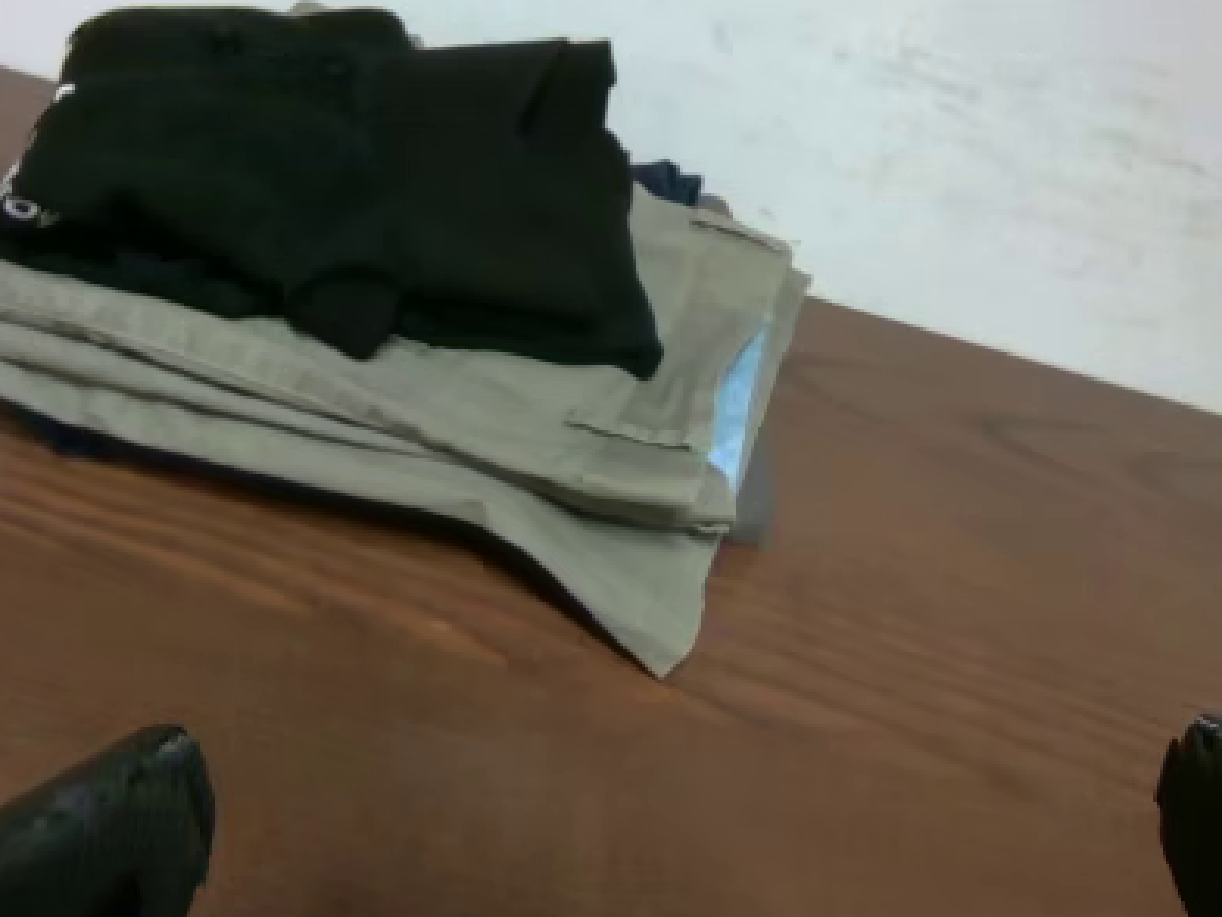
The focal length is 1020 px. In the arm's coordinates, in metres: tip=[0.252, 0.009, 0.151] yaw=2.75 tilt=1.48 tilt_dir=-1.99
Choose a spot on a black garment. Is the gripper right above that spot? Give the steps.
Black garment: pixel (291, 166)
Going straight down, the gripper lands: below the image
Offset right in the image ≈ -0.118 m
Offset up in the image ≈ 0.260 m
Image right, in the arm's axes = (cos(yaw), sin(yaw)) = (cos(2.75), sin(2.75)) = (-0.924, 0.382)
Image up, in the arm's axes = (-sin(yaw), cos(yaw)) = (-0.382, -0.924)
Move = offset right × image right + offset up × image up = -0.118 × (-0.924, 0.382) + 0.260 × (-0.382, -0.924) = (0.010, -0.285) m
Target = tip + move = (0.252, 0.009) + (0.010, -0.285) = (0.262, -0.276) m
Length of the move = √(0.010² + (-0.285)²) = 0.285 m
Lined up (within 0.02 m)? 0.285 ≥ 0.02, so no
